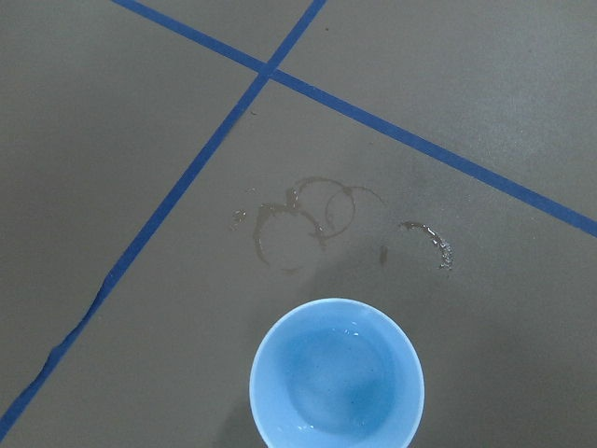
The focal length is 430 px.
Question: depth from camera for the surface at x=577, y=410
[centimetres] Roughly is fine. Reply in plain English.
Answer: The depth at the surface at x=577, y=410 is 25 cm.

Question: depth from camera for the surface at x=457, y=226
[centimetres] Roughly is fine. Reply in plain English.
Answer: The depth at the surface at x=457, y=226 is 29 cm.

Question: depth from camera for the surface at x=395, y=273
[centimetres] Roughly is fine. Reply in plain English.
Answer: The depth at the surface at x=395, y=273 is 29 cm.

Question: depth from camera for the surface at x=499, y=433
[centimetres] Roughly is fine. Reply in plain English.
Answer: The depth at the surface at x=499, y=433 is 25 cm.

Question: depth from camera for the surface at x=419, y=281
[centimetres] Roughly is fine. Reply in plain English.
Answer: The depth at the surface at x=419, y=281 is 28 cm.

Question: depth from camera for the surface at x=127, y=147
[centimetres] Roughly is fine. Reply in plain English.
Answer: The depth at the surface at x=127, y=147 is 34 cm.

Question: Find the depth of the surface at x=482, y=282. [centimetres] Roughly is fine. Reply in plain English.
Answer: The z-distance from the camera to the surface at x=482, y=282 is 28 cm.

